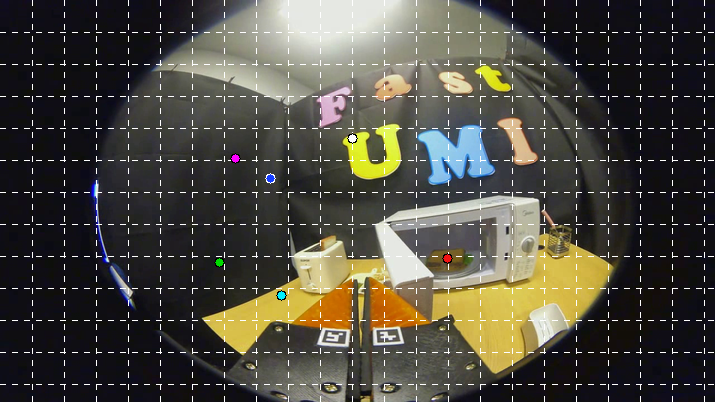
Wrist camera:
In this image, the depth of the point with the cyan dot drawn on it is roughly 540 mm.
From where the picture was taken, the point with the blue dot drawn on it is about 973 mm away.
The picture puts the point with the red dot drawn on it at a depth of 491 mm.
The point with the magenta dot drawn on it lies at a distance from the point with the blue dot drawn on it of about 264 mm.
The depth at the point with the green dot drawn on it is 629 mm.
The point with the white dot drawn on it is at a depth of 935 mm.
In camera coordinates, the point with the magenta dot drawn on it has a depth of 767 mm.
